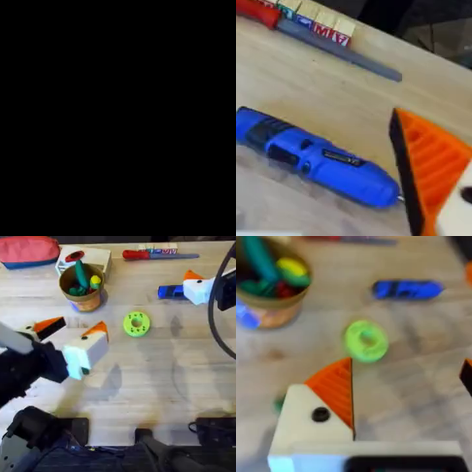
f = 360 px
Operator: I want to know how far point [357, 83] is from the camera.
Robot: 0.52 meters
Operator: Does the blue screwdriver at pixel [313, 159] fall at a range of less than 0.9 meters from the camera? Yes or no?
Robot: yes
Operator: What's the length of the vector from the red-handled screwdriver at pixel [250, 5] to point [270, 86]?
Robot: 0.13 meters
